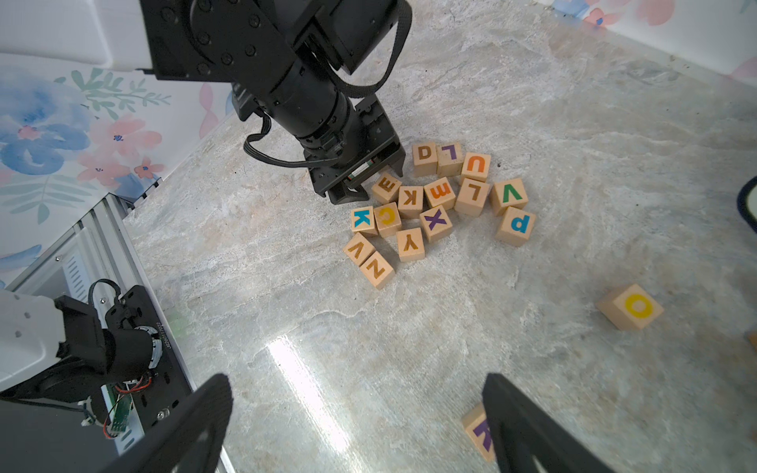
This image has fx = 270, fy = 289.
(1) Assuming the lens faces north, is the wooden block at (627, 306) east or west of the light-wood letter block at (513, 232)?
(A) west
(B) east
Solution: B
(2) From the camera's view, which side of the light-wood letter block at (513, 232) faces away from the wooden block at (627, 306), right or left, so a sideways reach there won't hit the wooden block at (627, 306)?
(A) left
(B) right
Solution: A
